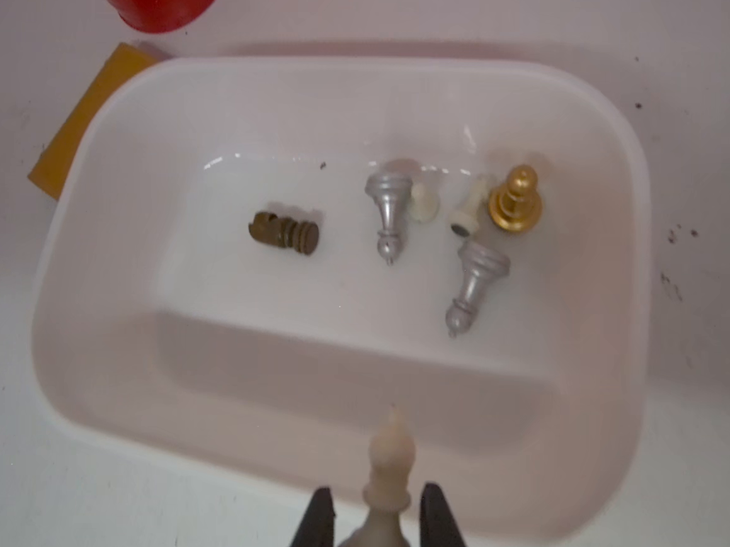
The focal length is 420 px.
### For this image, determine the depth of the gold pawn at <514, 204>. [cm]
20.8 cm

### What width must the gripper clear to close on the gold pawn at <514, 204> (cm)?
2.4 cm

